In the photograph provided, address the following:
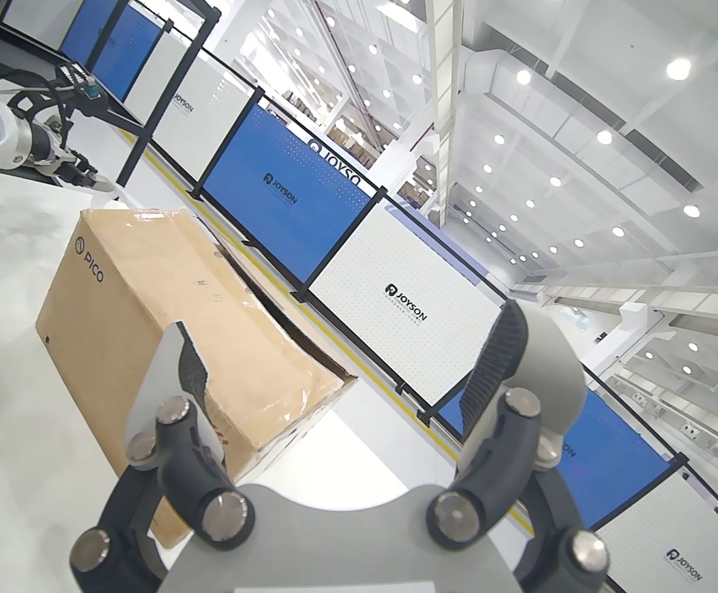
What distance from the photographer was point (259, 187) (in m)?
2.772

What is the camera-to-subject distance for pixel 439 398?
2.459 m

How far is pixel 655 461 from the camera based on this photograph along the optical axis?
202.7 cm

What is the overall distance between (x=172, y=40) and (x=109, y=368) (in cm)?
372.5

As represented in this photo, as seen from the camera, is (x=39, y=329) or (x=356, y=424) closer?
(x=39, y=329)

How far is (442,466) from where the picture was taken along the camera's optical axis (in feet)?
6.589

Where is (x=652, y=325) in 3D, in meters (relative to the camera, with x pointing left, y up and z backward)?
(-6.290, -0.651, -6.428)

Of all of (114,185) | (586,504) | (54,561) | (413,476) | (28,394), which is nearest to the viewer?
(54,561)

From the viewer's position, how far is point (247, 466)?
0.814 feet

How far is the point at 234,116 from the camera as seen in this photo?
271.9 cm

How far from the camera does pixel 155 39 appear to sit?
266.7 centimetres

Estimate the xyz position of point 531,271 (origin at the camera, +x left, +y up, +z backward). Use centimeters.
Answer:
(-460.9, 58.9, -832.1)

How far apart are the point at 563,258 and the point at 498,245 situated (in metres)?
1.690

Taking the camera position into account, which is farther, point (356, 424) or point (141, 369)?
point (356, 424)

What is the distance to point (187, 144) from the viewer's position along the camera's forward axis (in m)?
2.861

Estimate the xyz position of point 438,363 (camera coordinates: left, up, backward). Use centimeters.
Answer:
(-60.6, -55.3, -245.1)

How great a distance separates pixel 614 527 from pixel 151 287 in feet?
10.502

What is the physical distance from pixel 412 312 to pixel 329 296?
2.357 feet

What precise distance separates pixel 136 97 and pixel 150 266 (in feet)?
12.203

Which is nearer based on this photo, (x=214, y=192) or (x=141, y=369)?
(x=141, y=369)

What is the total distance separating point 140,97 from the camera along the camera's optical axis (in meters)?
2.831

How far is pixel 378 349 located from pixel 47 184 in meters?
2.269

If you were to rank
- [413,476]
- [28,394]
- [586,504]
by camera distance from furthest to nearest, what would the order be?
1. [586,504]
2. [413,476]
3. [28,394]
